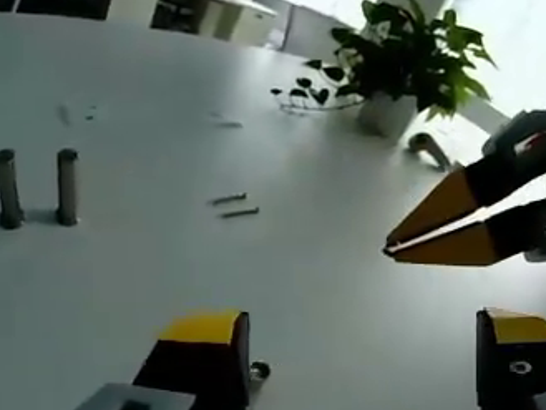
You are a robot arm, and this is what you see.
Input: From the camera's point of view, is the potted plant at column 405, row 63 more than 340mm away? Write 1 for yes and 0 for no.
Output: 1
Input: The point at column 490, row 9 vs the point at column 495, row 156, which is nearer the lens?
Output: the point at column 495, row 156
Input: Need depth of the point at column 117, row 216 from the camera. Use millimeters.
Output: approximately 319mm
